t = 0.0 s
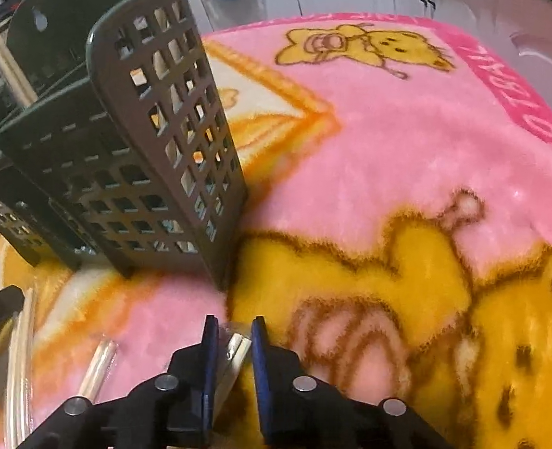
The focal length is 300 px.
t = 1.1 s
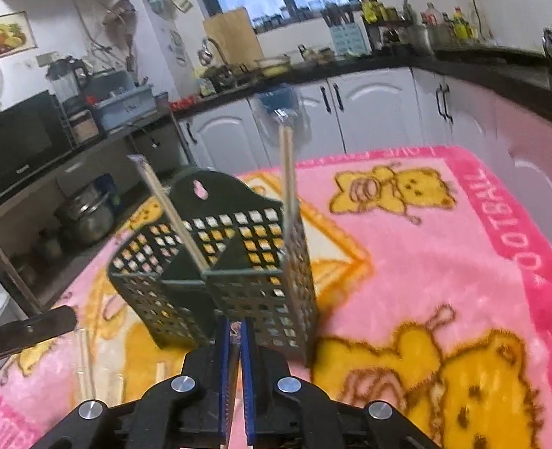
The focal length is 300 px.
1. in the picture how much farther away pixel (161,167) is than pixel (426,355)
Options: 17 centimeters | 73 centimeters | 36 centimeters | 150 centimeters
150 centimeters
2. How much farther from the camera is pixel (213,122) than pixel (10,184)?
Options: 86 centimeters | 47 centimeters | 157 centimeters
86 centimeters
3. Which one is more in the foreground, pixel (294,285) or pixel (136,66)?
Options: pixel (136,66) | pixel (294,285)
pixel (294,285)
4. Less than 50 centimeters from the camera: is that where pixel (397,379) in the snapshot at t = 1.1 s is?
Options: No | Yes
Yes
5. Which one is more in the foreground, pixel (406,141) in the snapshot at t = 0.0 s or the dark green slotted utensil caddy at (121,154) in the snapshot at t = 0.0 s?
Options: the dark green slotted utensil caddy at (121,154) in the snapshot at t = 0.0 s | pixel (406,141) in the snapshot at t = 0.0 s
the dark green slotted utensil caddy at (121,154) in the snapshot at t = 0.0 s
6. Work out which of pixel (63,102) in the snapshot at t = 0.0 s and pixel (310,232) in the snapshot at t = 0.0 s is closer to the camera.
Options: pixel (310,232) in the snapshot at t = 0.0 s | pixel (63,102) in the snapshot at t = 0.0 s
pixel (63,102) in the snapshot at t = 0.0 s
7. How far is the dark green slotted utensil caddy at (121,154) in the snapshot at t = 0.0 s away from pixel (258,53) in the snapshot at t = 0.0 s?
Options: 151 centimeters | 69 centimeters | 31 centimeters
31 centimeters
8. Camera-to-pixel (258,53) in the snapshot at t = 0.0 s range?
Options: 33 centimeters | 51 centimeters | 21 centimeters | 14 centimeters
33 centimeters
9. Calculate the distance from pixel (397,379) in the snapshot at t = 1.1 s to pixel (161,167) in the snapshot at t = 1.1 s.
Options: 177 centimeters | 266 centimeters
177 centimeters
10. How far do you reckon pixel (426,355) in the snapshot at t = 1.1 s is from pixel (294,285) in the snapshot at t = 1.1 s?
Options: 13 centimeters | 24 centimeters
13 centimeters
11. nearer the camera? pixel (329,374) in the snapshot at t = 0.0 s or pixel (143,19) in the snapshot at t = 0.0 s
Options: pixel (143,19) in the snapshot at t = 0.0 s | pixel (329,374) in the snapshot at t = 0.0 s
pixel (143,19) in the snapshot at t = 0.0 s
